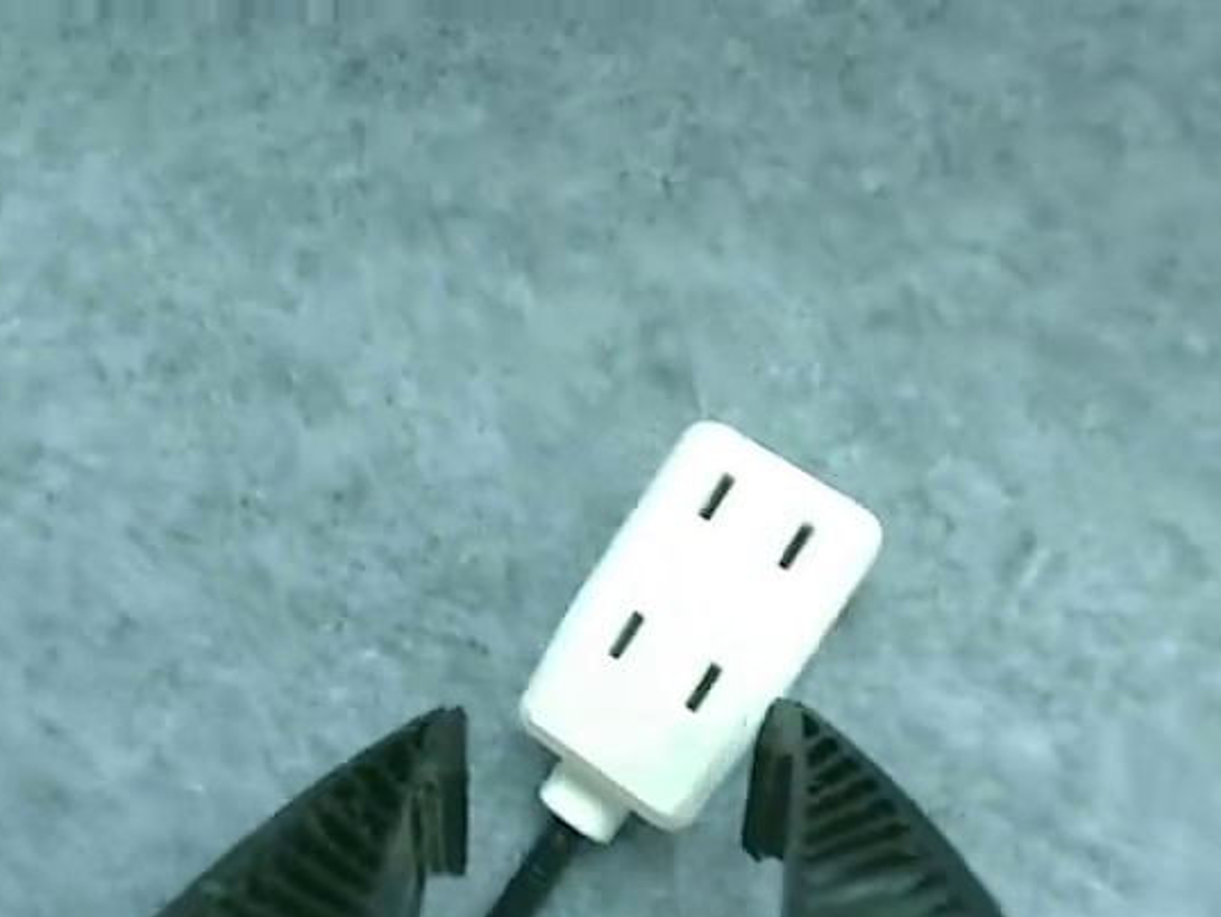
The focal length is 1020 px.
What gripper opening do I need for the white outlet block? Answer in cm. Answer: ~2.8 cm.
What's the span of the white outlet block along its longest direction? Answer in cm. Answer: ~5.6 cm.
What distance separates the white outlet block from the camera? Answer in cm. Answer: ~13.1 cm.
